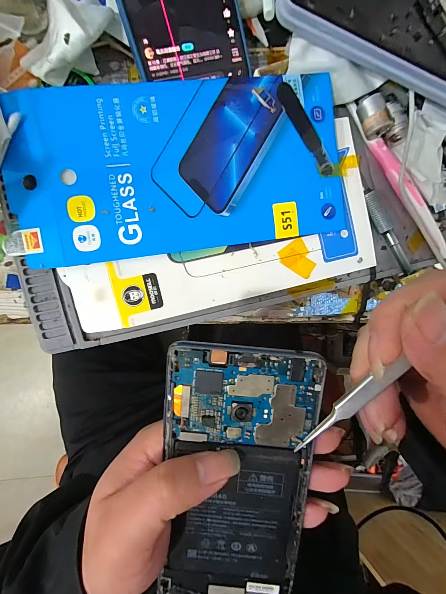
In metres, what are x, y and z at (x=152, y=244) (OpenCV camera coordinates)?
(-0.050, -0.036, 0.189)

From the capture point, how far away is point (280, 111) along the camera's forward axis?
0.658 feet

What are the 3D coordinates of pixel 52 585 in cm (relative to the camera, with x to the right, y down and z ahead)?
(-9.1, 15.3, 13.5)

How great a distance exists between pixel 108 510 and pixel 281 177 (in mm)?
227

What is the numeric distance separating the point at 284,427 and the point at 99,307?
0.463 ft

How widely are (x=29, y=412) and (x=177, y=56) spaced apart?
100.9 centimetres

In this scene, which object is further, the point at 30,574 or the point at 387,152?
the point at 387,152

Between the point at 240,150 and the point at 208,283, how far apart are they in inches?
3.87

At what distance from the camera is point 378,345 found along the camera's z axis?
11.3cm

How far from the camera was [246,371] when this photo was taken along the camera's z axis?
0.130 metres

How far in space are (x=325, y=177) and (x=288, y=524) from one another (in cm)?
22.6

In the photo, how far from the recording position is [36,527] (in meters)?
0.158

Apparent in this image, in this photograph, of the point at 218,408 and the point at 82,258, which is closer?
the point at 218,408

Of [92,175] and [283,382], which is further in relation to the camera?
[92,175]

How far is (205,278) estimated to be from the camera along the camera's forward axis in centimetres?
19.8

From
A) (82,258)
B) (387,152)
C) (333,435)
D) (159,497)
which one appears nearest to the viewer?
(159,497)

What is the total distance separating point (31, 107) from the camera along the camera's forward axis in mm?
177

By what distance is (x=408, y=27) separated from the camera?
19.8cm

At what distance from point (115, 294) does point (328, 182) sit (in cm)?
17.8

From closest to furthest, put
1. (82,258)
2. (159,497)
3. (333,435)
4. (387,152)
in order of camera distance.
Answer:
1. (159,497)
2. (333,435)
3. (82,258)
4. (387,152)

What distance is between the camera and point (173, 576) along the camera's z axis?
5.74 inches

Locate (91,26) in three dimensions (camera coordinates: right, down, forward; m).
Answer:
(-0.083, -0.169, 0.174)

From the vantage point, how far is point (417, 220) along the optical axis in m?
0.229
